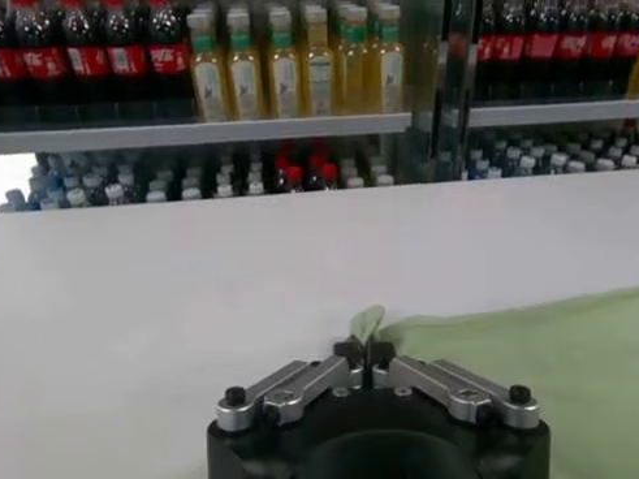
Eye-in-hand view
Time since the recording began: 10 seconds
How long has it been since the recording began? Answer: 10 seconds
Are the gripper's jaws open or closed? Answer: Closed
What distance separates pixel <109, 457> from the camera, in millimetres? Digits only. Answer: 182
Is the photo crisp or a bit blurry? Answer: A bit blurry
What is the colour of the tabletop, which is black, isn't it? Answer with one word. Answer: White
